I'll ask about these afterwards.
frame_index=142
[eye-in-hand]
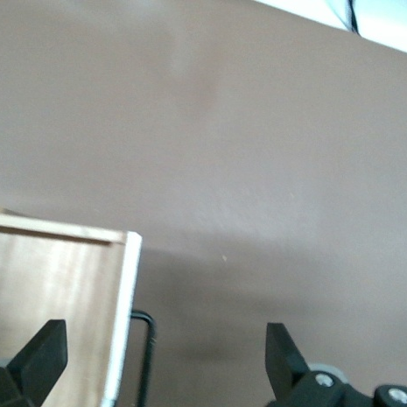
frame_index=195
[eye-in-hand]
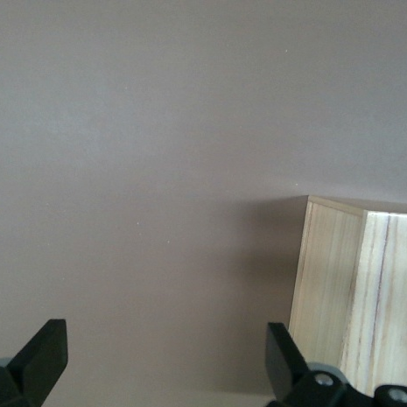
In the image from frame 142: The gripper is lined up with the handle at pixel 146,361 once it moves 4.7 cm to the left and 16.6 cm down.
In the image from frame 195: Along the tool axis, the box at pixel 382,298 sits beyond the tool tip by 26.2 cm.
